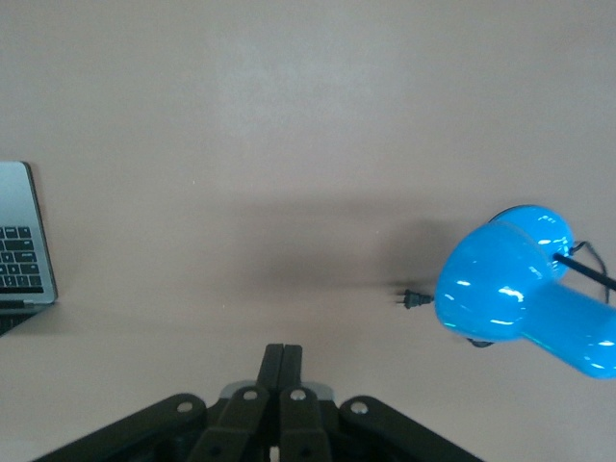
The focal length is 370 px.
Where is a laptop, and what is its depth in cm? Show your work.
Position in the image: (26, 274)
Edges: (28, 166), (28, 317)
Size in the image = 317 - 166 = 151 px
True size ≈ 22.6 cm
Depth = focal length × true size / size in the image = 370 × 22.6 / 151 = 55.4 cm
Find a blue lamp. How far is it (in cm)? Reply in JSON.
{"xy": [501, 293], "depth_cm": 30.4}
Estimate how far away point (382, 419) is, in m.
0.103
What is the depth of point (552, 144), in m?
0.506
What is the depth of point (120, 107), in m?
0.496
